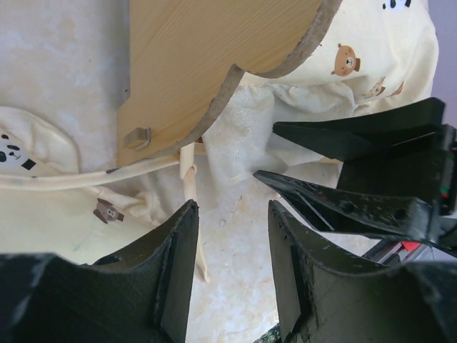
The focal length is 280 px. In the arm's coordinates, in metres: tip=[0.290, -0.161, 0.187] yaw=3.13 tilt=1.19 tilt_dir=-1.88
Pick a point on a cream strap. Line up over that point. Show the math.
Cream strap: at (188, 169)
Spot straight below the gripper: (145, 219)
Gap right in the picture ≈ 0.013 m
Gap up in the picture ≈ 0.038 m
Picture right, in the arm's axes = (cos(yaw), sin(yaw)) = (cos(3.13), sin(3.13)) = (-1.000, 0.012)
Picture up, in the arm's axes = (-sin(yaw), cos(yaw)) = (-0.012, -1.000)
Move = gap right × picture right + gap up × picture up = 0.013 × (-1.000, 0.012) + 0.038 × (-0.012, -1.000) = (-0.013, -0.038) m
Goal = tip + move = (0.290, -0.161) + (-0.013, -0.038) = (0.277, -0.199) m
Distance to move = √((-0.013)² + (-0.038)²) = 0.040 m
Lined up to begin with (within 0.02 m)? 0.040 ≥ 0.02, so no
